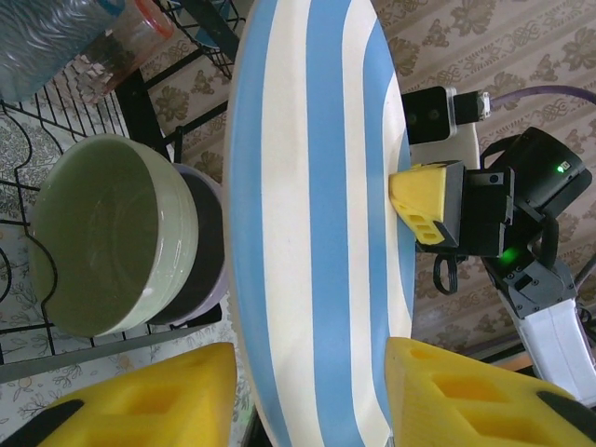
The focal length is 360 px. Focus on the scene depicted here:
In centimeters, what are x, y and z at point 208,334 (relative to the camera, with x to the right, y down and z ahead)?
(-12.9, 15.4, 50.2)

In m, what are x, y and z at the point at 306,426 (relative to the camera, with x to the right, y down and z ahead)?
(0.002, 0.058, 0.104)

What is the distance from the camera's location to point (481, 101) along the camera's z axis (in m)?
0.266

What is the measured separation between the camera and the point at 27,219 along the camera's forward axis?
317 millimetres

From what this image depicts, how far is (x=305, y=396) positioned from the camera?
0.339 ft

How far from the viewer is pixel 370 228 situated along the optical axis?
162 mm

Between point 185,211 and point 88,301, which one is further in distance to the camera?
point 88,301

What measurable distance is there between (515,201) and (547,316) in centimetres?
14.1

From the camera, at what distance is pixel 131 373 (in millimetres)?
74

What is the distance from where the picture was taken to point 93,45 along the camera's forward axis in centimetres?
39.9

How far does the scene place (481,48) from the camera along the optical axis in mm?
617

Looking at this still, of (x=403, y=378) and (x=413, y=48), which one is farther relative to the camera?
(x=413, y=48)

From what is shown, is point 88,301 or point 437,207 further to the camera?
point 88,301

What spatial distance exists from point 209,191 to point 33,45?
0.640 feet

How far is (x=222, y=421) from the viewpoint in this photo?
0.260 feet

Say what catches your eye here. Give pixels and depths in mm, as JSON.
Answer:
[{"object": "pale green bowl", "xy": [113, 233], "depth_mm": 315}, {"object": "lavender bowl", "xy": [210, 237], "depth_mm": 322}]

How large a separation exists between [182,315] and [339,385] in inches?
9.22

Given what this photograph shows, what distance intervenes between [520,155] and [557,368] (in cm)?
26.0
